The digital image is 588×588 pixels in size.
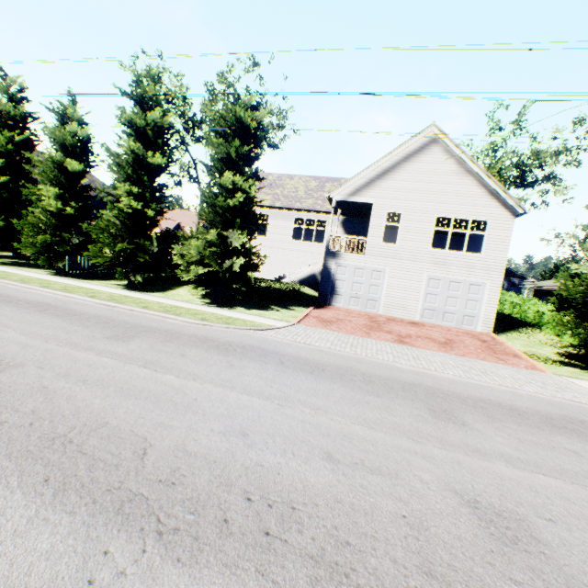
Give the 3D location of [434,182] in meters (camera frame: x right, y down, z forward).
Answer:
(8.18, -6.52, 17.17)

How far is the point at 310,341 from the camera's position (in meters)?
10.5

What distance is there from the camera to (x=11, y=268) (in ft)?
56.5

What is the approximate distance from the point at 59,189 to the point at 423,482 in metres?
22.8

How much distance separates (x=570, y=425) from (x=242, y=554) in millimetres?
7484

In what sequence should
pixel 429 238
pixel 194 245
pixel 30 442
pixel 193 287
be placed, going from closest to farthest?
pixel 30 442, pixel 194 245, pixel 193 287, pixel 429 238

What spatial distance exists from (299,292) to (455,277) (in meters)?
9.65

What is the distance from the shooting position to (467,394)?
7383 millimetres

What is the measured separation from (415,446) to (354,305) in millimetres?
14294

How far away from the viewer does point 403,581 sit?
98.6 inches

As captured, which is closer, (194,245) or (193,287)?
(194,245)

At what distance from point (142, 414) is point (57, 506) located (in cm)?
168

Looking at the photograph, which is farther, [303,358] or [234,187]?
[234,187]

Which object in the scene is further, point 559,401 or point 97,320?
point 97,320

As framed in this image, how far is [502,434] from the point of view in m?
5.50

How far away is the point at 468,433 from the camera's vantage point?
210 inches

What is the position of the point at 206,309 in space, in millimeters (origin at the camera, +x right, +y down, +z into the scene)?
(-4024, 695, 13484)

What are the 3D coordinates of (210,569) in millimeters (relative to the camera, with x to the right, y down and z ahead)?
(-671, 2219, 2371)

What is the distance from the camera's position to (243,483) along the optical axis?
3328mm

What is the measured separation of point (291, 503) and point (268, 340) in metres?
6.74

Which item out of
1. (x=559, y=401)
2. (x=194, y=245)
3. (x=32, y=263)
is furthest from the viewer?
(x=32, y=263)

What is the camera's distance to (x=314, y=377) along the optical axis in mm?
7004

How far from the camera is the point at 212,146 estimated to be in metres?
14.2
